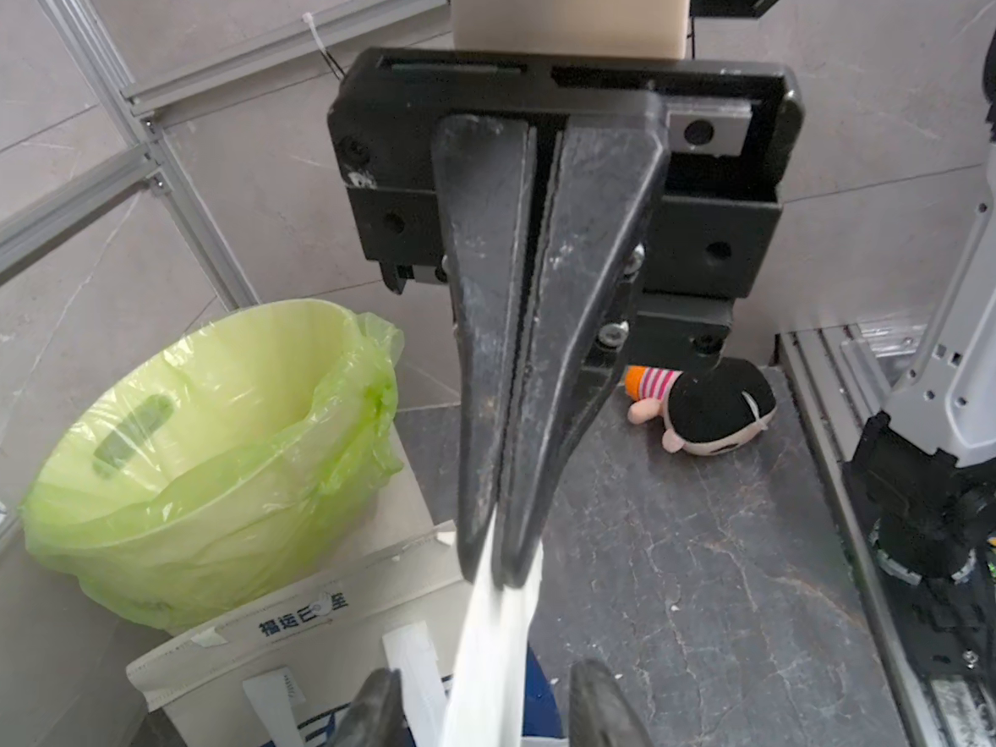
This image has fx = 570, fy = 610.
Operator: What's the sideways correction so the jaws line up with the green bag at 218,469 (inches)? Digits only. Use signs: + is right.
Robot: -6.5
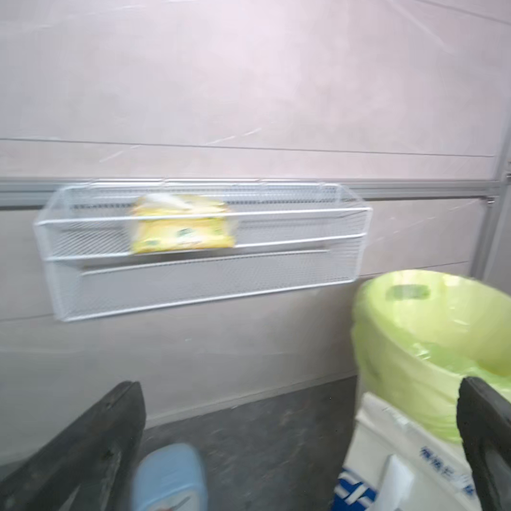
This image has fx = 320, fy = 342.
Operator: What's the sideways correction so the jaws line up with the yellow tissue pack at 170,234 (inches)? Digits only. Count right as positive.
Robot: -6.4
